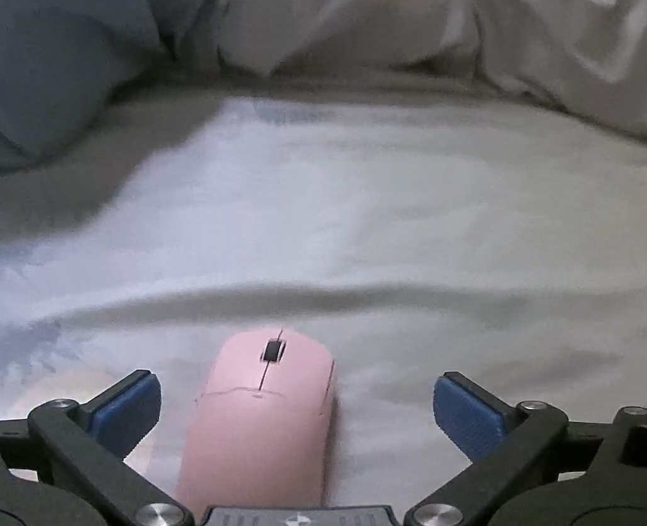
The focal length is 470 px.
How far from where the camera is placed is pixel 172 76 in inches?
18.54

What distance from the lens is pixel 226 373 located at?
0.20m

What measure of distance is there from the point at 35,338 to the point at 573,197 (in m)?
0.42

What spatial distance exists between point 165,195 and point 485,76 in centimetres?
43.2

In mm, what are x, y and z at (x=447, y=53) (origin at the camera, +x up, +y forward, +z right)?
(249, 509, 150)

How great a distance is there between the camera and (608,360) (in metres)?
0.23

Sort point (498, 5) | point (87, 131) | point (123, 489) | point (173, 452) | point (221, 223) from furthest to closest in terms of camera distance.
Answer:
point (498, 5), point (87, 131), point (221, 223), point (173, 452), point (123, 489)

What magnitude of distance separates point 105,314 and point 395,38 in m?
0.42

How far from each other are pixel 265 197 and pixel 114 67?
8.80 inches

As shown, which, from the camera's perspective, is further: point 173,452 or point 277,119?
point 277,119

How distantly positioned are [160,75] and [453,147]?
0.32 m

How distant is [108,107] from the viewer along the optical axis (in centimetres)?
42.5

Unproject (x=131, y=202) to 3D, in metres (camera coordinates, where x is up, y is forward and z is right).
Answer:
(0.043, 0.313, -0.136)

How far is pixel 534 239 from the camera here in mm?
315

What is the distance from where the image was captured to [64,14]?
0.31m

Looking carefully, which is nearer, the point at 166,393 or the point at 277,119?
the point at 166,393

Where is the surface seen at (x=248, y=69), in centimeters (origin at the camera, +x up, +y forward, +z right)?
(20.4, 46.2, -7.7)

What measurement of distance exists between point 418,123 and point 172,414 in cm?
35.7

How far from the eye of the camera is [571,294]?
0.27 metres

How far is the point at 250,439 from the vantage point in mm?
170

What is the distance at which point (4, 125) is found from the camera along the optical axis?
323mm

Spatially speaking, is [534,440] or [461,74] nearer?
[534,440]

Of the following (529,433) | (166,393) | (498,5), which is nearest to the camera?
(529,433)
